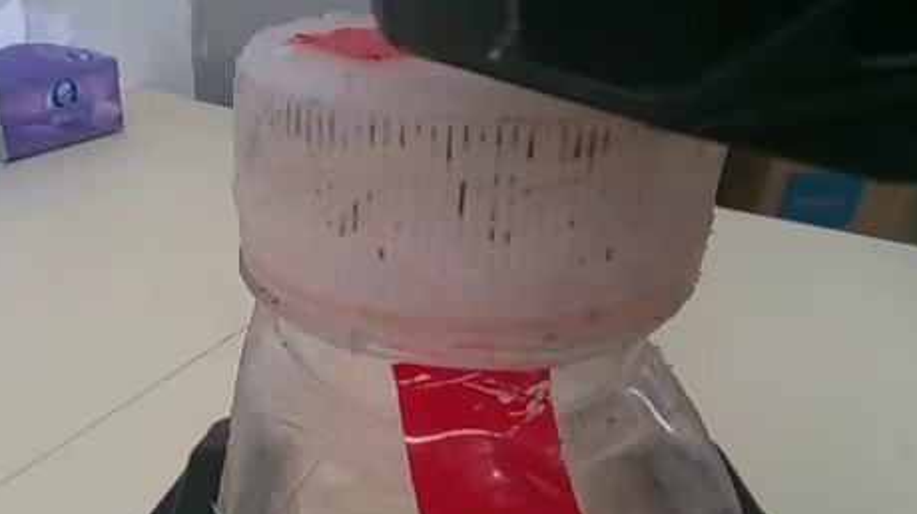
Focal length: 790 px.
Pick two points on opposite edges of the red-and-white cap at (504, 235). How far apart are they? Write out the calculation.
Physical size: about 3.6 cm
Edge pixels: (236, 139), (682, 300)
Size in pixels = sqrt((682 - 236)^2 + (300 - 139)^2) = 474 px
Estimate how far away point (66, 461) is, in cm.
28.6
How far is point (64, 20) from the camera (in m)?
0.631
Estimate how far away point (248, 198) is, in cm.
6.0
